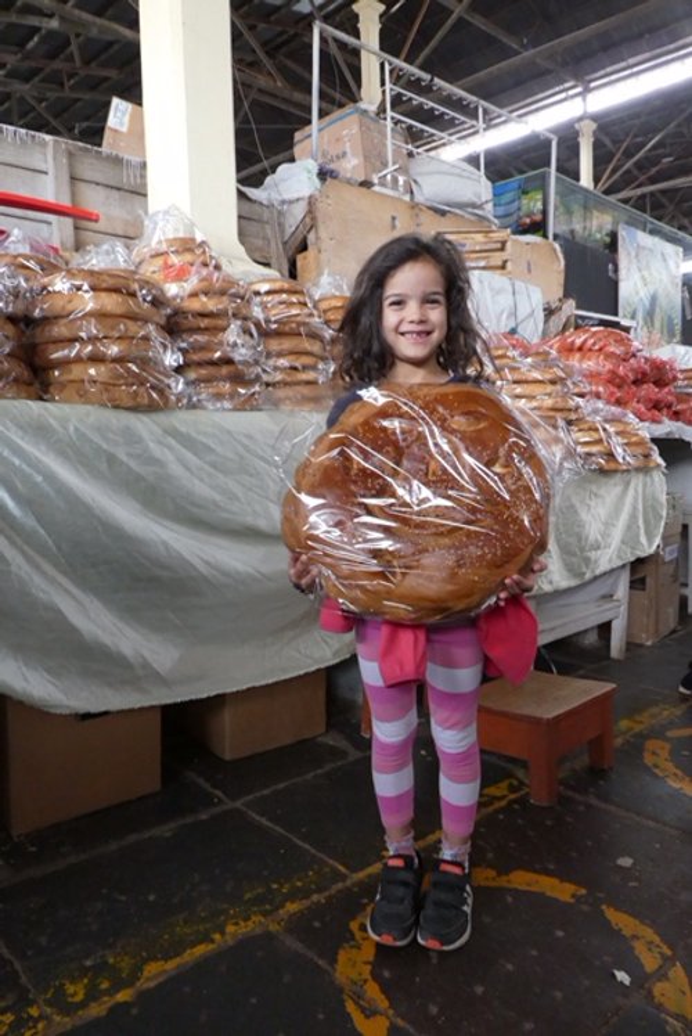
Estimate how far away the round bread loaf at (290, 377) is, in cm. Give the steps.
Edge pixels: (263, 378), (324, 376)
Physical span ≈ 19.4 cm
Span in the image = √((324 − 263)² + (378 − 376)²) = 61 px
Focal length ≈ 700 px
Distance from the camera = focal length × physical span / span in the image = 700 × 19.4 / 61 = 222.6 cm
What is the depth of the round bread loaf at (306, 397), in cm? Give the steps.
Edge pixels: (263, 394), (339, 394)
Physical span ≈ 23.8 cm
Span in the image = 339 − 263 = 76 px
Distance from the camera = focal length × physical span / span in the image = 700 × 23.8 / 76 = 219.2 cm
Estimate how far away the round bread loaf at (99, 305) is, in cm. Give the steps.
Edge pixels: (34, 306), (164, 312)
Physical span ≈ 31.4 cm
Span in the image = √((164 − 34)² + (312 − 306)²) = 130 px
Distance from the camera = focal length × physical span / span in the image = 700 × 31.4 / 130 = 169.1 cm
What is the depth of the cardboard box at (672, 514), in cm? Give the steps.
Edge pixels: (673, 494), (668, 541)
Physical span ≈ 23.6 cm
Span in the image = √((673 − 668)² + (541 − 494)²) = 47 px
Distance from the camera = focal length × physical span / span in the image = 700 × 23.6 / 47 = 351.5 cm
